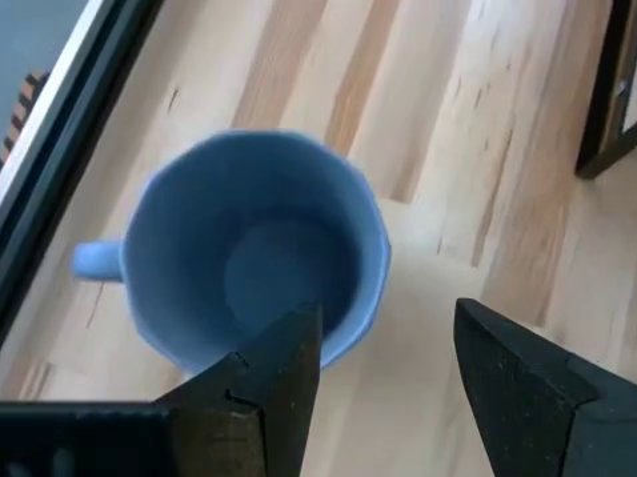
Input: Suppose the blue-grey coffee mug were carried across to the other side of the gripper. Would the gripper then be to the right of it, as the camera sees it?
A: yes
B: no
Output: B
Input: If a perception system reported the blue-grey coffee mug's side relative to the gripper in the camera view with left and right swapped by a bug, which side would it report, left or right?
A: left
B: right
Output: B
